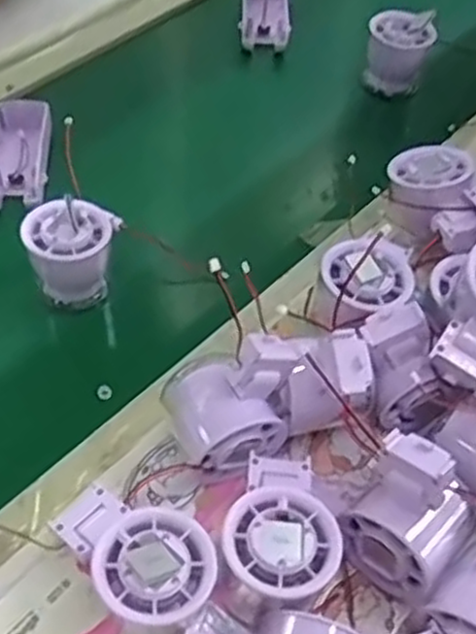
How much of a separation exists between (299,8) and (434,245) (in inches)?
51.18

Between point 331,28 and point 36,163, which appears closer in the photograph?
point 36,163

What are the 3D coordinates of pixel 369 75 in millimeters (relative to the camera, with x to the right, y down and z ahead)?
(123, -224, 743)

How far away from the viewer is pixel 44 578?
397 mm

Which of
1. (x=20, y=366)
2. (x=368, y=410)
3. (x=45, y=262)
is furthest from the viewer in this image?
(x=20, y=366)

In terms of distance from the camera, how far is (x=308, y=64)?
1679 mm

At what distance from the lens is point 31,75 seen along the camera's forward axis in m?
0.712

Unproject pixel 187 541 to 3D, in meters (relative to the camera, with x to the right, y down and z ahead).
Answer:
(-0.025, 0.111, 0.368)

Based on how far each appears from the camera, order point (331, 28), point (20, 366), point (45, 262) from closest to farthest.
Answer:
point (45, 262)
point (20, 366)
point (331, 28)

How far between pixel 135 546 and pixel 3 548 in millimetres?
94

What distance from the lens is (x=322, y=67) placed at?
5.495 feet

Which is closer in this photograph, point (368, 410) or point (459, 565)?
point (459, 565)

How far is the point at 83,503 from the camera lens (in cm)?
39.2

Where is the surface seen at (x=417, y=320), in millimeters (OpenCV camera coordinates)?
(98, 3, 422)

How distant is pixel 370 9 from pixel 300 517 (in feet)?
4.722

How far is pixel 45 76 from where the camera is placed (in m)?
0.723

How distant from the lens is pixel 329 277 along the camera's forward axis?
491mm

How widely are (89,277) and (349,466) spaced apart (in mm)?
224

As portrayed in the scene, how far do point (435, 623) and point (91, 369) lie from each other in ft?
1.049

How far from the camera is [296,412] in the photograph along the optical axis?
0.433 m

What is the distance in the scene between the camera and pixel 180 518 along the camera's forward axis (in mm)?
374

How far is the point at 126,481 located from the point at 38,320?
18.6cm

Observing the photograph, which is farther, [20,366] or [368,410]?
[20,366]
